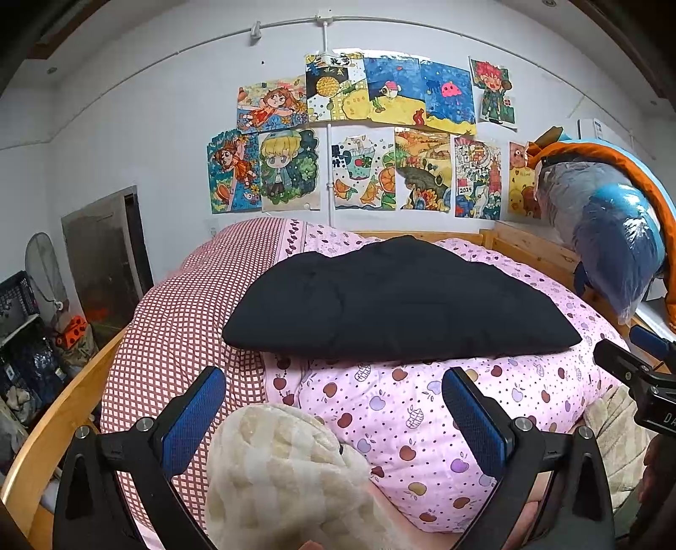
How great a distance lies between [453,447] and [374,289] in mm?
212

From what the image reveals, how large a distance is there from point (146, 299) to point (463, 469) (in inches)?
20.45

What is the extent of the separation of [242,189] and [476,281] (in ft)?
3.298

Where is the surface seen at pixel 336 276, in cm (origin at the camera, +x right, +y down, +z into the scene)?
(0.4, -2.3, 35.9)

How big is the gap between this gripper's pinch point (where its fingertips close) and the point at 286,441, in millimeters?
158

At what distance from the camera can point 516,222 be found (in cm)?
103.4

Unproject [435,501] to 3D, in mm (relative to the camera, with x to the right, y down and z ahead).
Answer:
(115, 234, 207)

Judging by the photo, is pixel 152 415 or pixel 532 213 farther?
pixel 532 213

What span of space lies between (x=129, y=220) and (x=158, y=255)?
0.263 m

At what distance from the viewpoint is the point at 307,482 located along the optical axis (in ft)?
0.616

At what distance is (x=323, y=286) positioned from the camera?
1.107ft

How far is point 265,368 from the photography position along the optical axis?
0.339m

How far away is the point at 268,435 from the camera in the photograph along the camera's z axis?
23.6cm

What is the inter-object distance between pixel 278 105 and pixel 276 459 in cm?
116.2

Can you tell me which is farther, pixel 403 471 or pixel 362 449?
pixel 362 449

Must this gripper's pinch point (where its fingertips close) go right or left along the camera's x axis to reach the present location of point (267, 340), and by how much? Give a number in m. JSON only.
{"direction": "left", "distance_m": 0.074}

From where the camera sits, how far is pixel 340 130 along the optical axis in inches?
36.06

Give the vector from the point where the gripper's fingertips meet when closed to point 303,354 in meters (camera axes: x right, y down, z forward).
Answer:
(-0.033, 0.034, 0.158)

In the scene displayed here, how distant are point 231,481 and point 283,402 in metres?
0.147

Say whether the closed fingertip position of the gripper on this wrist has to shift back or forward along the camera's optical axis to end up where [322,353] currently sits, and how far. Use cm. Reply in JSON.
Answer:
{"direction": "forward", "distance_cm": 15.7}

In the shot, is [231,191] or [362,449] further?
[231,191]

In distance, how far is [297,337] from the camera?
0.282m

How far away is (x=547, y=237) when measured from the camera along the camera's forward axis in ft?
2.342

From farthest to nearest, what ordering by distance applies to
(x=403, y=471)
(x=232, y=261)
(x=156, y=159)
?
(x=156, y=159), (x=232, y=261), (x=403, y=471)

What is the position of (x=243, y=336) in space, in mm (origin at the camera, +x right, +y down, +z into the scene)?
(-102, 49, 283)

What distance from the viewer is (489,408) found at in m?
0.074

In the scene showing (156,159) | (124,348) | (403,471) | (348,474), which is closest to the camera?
(348,474)
